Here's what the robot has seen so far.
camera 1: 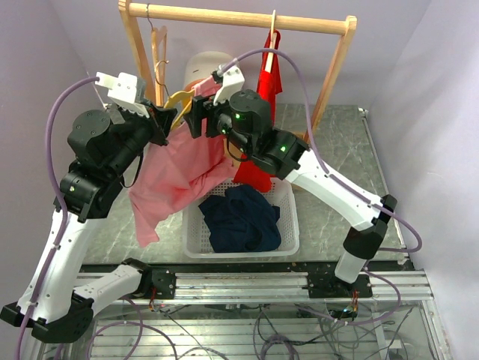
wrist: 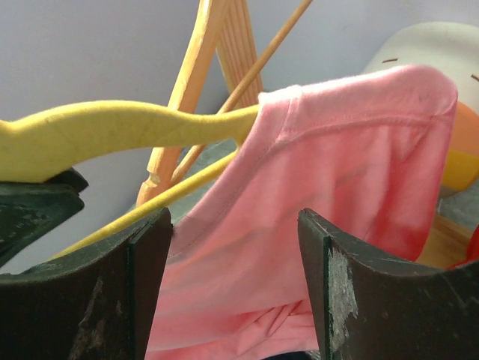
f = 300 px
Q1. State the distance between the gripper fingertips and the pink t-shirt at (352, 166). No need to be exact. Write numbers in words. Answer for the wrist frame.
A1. eight centimetres

